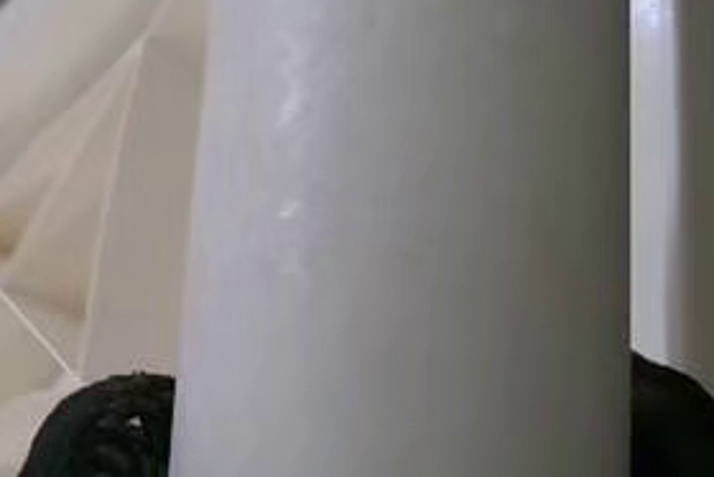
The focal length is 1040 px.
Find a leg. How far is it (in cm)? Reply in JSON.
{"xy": [416, 373], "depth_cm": 6.5}
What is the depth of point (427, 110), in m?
0.068
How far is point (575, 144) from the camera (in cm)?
7.0
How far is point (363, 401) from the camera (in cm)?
6.5
